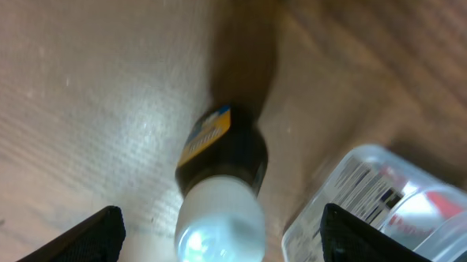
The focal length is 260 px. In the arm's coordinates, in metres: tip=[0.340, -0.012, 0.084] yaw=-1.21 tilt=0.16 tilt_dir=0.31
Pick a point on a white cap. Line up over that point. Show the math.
White cap: at (220, 228)
Going straight down, the gripper lands at: (213, 218)
Error right in the picture ≈ 0.001 m
Error up in the picture ≈ 0.009 m (as if seen from straight overhead; perspective puts the point's pixel below the landing spot)
Picture right, in the arm's axes = (cos(yaw), sin(yaw)) = (cos(-1.21), sin(-1.21)) = (0.353, -0.936)
Picture up, in the arm's axes = (-sin(yaw), cos(yaw)) = (0.936, 0.353)
Move = error right × picture right + error up × picture up = 0.001 × (0.353, -0.936) + 0.009 × (0.936, 0.353) = (0.009, 0.002) m
Target = tip + move = (0.340, -0.012) + (0.009, 0.002) = (0.349, -0.010) m
Length of the move = √(0.009² + 0.002²) = 0.009 m
Lined up before the move (within 0.02 m)? 0.009 < 0.02, so yes
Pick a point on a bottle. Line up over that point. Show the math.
Bottle: at (222, 166)
Going straight down, the gripper lands at: (213, 218)
Error right in the picture ≈ 0.003 m
Error up in the picture ≈ 0.014 m
Picture right, in the arm's axes = (cos(yaw), sin(yaw)) = (cos(-1.21), sin(-1.21)) = (0.353, -0.936)
Picture up, in the arm's axes = (-sin(yaw), cos(yaw)) = (0.936, 0.353)
Move = error right × picture right + error up × picture up = 0.003 × (0.353, -0.936) + 0.014 × (0.936, 0.353) = (0.014, 0.002) m
Target = tip + move = (0.340, -0.012) + (0.014, 0.002) = (0.354, -0.010) m
Length of the move = √(0.014² + 0.002²) = 0.014 m
Lined up before the move (within 0.02 m)? 0.014 < 0.02, so yes
